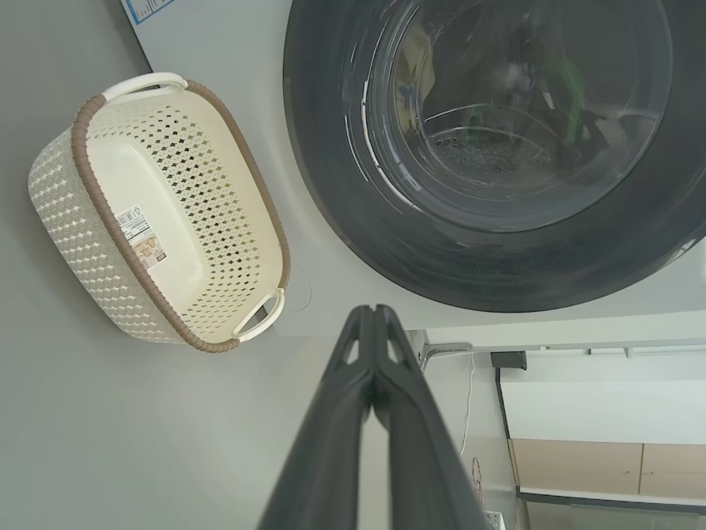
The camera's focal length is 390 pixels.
- Distance from camera: which is greater, pixel 522,107 or pixel 279,172?
- Probably pixel 279,172.
- Which of these two is further from the camera: pixel 189,476, pixel 45,373?
- The more distant is pixel 189,476.
- Which one is less deep in the scene, pixel 685,266 or pixel 286,279?
- Going with pixel 685,266.
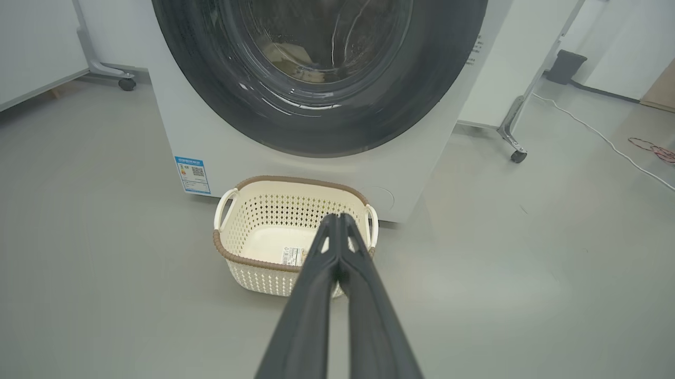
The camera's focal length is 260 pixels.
- Distance from camera: which is greater, pixel 359,119 or pixel 549,89?
- Probably pixel 549,89.
- Which of these two is further from the camera: pixel 429,262, pixel 618,81?
- The more distant is pixel 618,81.
- Which one is less deep in the scene, pixel 621,157 or pixel 396,59?
- Going with pixel 396,59.
